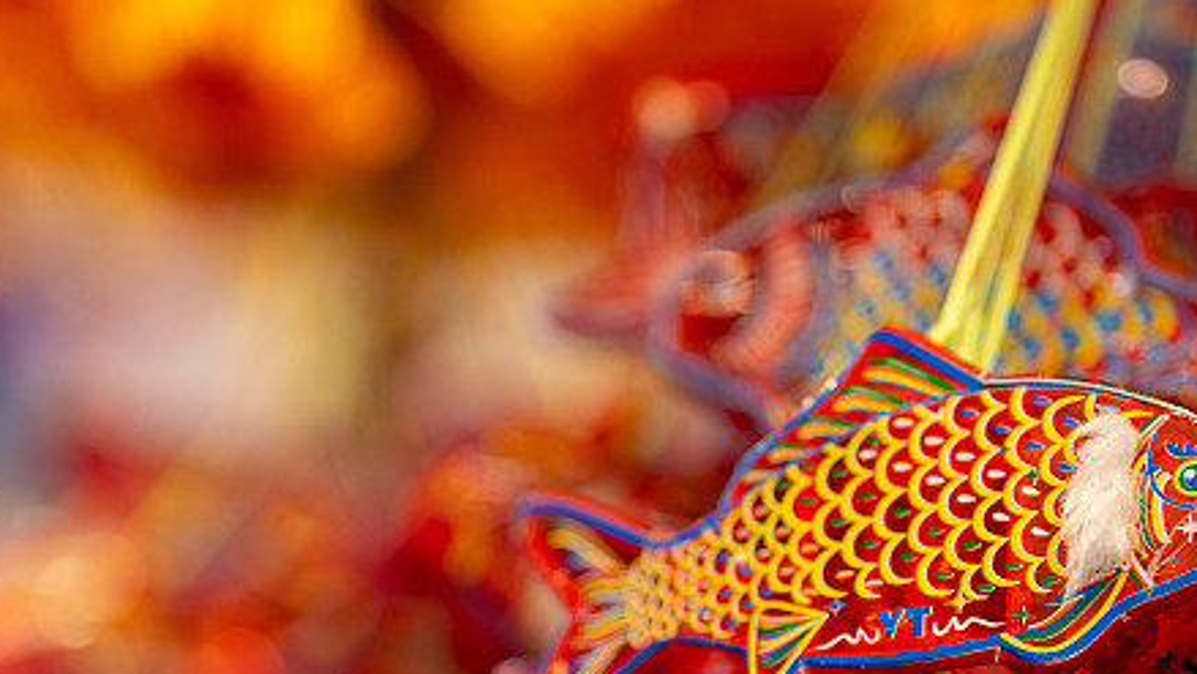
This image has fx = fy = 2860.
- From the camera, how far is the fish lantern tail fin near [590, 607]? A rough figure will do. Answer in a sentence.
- Seen from the camera, the fish lantern tail fin near [590, 607] lies at a depth of 15 inches.
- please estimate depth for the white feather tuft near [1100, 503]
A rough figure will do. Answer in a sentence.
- Seen from the camera, the white feather tuft near [1100, 503] lies at a depth of 13 inches.
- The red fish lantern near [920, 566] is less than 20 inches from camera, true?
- Yep
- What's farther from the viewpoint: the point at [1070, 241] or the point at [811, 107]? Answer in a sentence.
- Of the point at [1070, 241] and the point at [811, 107], the one sitting further away is the point at [811, 107].
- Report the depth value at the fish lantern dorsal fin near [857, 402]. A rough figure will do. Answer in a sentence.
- In camera coordinates, the fish lantern dorsal fin near [857, 402] has a depth of 14 inches.
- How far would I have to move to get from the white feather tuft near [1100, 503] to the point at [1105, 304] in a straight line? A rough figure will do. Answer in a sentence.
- The point at [1105, 304] lies at a distance from the white feather tuft near [1100, 503] of about 3 inches.
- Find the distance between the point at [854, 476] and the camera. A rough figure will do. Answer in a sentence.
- Measured from the camera, the point at [854, 476] is 14 inches away.
